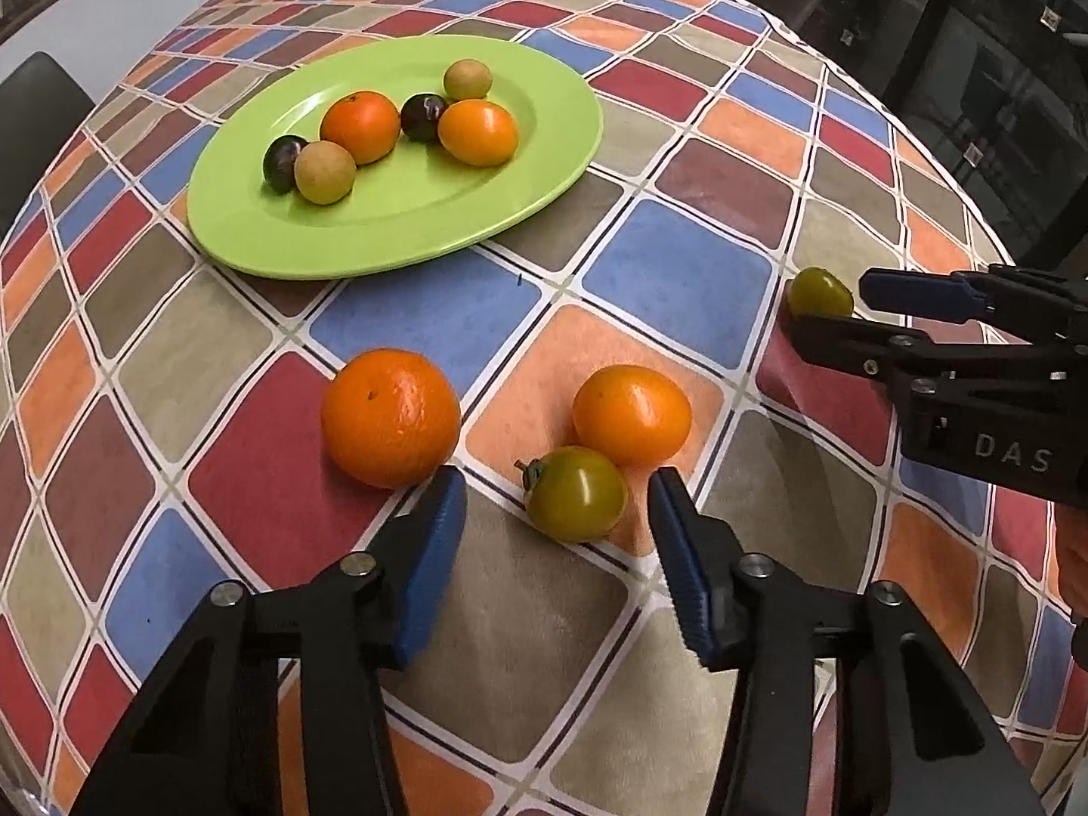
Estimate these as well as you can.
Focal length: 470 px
What is the depth value of the orange at <391, 410>? Report lengths in mm. Roughly is fine.

~112 millimetres.

Is the green plate at <416, 205> or is the green tomato at <576, 488> the farther one from the camera?

The green plate.

Would you mind estimating how wide the green tomato at <576, 488> is? Report lengths in mm. Roughly is fine.

~27 millimetres.

What is the Euclidean distance between the green tomato at <576, 488> and the orange at <391, 410>? Report lengths in mm. Roughly is fine.

~51 millimetres.

